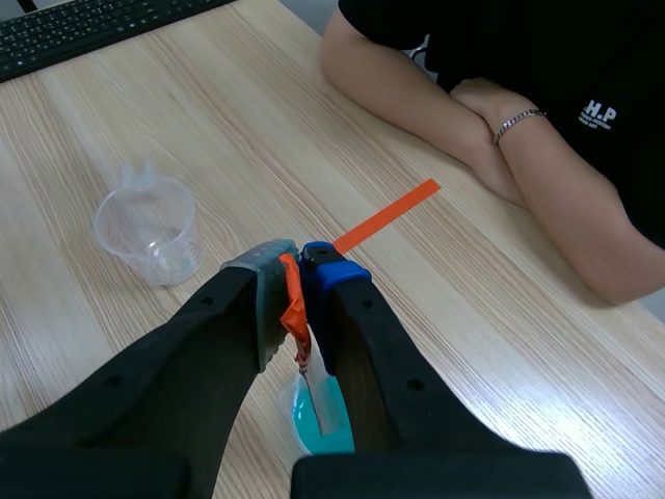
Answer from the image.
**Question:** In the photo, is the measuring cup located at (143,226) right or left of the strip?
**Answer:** Left.

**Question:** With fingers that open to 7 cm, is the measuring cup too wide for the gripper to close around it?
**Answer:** Yep.

